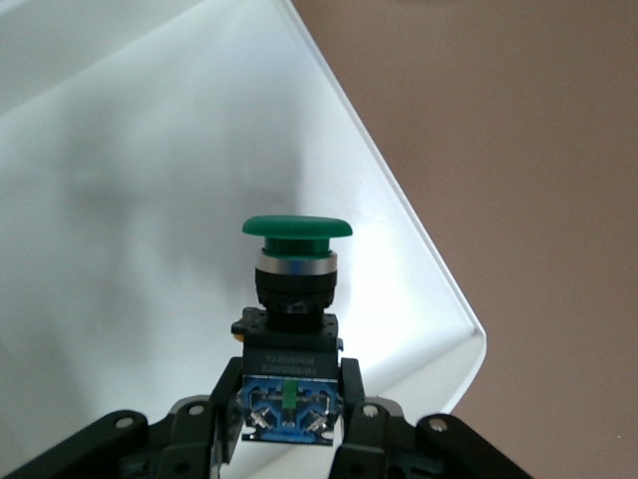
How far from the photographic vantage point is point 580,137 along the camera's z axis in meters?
0.298

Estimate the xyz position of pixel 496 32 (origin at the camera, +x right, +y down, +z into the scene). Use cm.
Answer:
(13.4, -15.9, 29.1)

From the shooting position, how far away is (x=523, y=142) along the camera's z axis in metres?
0.296

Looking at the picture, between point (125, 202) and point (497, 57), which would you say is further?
point (497, 57)

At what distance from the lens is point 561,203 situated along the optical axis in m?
0.300

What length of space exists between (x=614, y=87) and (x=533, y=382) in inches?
9.44

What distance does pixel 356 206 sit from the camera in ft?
0.870

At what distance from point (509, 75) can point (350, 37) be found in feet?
0.412

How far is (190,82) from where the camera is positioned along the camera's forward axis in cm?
24.8

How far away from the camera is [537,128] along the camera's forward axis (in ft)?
0.970

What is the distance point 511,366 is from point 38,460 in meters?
0.309

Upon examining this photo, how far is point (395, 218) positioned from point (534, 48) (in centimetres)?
17.4

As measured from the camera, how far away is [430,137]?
11.54 inches

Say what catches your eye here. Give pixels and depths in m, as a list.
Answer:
- drawer floor (120, 200): 0.247 m
- green cap (296, 228): 0.130 m

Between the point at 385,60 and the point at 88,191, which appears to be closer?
the point at 88,191

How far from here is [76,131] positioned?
0.786 ft

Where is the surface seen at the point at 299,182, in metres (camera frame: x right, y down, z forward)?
(-0.015, -0.039, 0.258)
